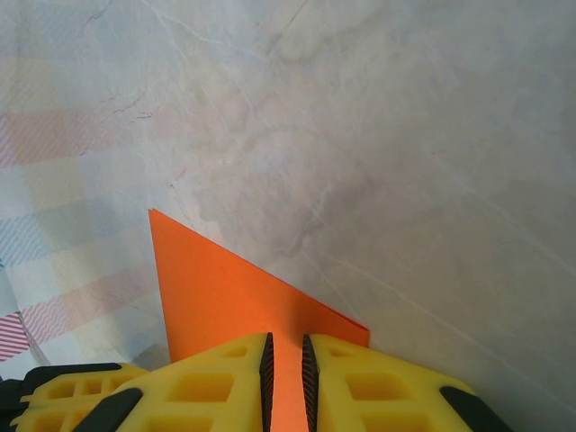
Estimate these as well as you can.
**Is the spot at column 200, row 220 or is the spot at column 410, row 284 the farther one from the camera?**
spot at column 200, row 220

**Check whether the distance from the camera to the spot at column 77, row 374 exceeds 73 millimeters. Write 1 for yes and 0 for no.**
1

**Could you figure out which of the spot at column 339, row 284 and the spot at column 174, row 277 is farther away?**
spot at column 174, row 277

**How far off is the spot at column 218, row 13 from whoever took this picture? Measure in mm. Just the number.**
81

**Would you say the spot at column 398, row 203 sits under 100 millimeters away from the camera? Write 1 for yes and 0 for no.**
1

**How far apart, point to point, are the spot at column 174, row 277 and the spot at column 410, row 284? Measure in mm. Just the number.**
98

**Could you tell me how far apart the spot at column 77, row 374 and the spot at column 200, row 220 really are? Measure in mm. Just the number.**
114

